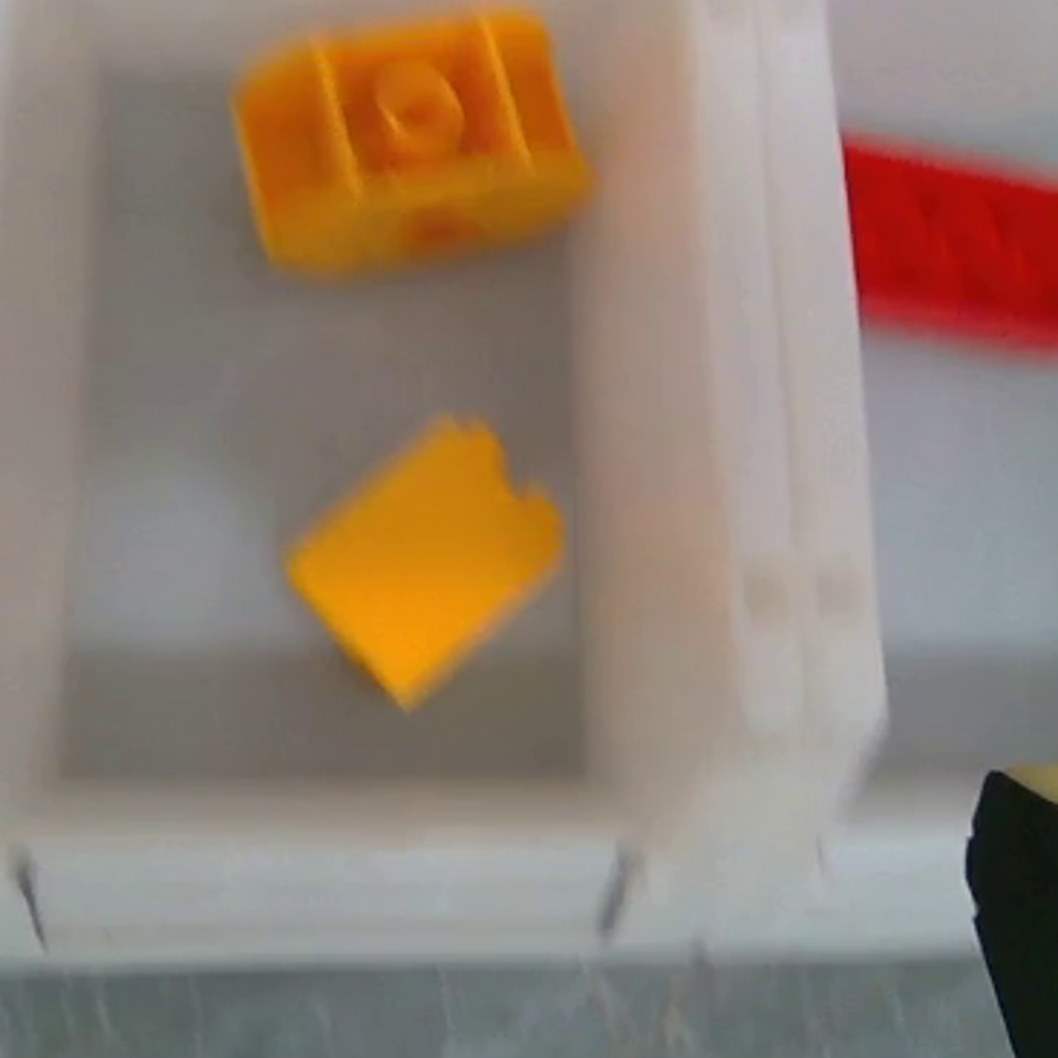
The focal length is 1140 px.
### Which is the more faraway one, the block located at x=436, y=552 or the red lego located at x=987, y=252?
red lego

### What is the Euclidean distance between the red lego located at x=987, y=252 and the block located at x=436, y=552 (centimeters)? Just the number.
12.8

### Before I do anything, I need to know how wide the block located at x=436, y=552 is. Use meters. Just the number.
0.039

